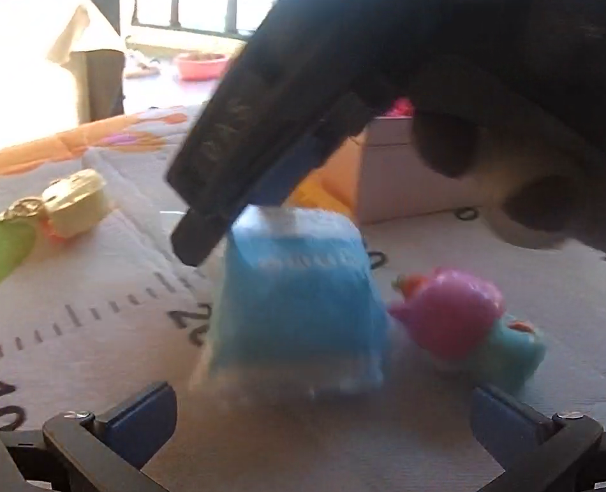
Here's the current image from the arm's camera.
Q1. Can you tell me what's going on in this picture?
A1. A gripper with its jaws apart faces several small items on a pale mat with printed numbers and tick marks, while a dark mechanical arm reaches in from above.

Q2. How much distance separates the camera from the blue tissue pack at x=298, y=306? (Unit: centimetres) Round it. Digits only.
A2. 15

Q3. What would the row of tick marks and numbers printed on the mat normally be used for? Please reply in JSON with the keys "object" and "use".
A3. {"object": "printed tick marks and numbers", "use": "measuring lengths or positions"}

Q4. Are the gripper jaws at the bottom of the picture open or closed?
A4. Open, spread wide apart.

